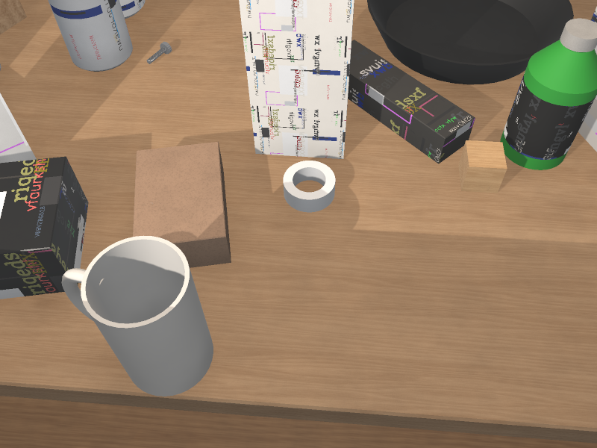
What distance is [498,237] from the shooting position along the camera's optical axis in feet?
1.725

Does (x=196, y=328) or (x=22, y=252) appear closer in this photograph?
(x=196, y=328)

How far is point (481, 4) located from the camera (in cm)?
74.8

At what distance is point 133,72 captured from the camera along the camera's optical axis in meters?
0.680

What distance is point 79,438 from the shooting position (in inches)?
44.90

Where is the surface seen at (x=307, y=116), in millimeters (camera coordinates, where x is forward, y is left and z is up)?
(547, -8, 103)

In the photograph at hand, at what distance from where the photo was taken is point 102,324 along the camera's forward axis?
1.158ft

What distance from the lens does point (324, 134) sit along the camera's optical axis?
1.847 ft

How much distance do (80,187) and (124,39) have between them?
0.748 feet

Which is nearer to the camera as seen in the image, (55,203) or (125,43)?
(55,203)

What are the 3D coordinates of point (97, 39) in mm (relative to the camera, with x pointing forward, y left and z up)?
(646, 228, 208)

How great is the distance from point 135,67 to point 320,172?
28.9 centimetres

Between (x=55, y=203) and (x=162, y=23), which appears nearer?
(x=55, y=203)

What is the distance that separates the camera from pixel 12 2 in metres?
0.728

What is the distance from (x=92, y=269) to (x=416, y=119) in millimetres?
347

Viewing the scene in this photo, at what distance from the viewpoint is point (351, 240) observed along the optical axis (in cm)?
52.7

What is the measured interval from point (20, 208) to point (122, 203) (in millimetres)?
104
